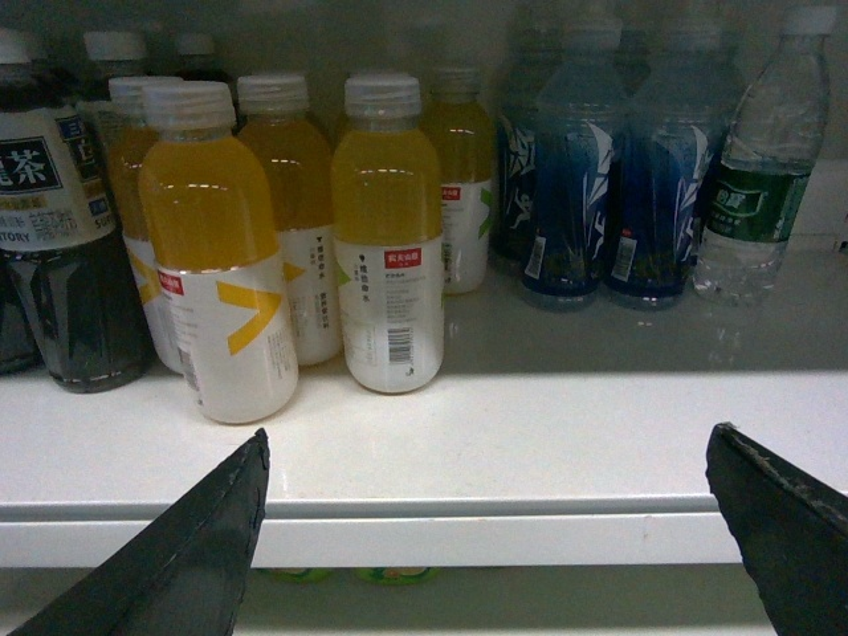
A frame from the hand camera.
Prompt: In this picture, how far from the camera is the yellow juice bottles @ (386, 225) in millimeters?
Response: 295 mm

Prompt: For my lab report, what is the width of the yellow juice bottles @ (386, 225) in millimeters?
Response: 63 mm

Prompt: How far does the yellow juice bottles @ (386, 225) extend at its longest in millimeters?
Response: 187 mm

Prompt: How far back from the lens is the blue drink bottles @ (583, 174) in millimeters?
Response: 401 mm

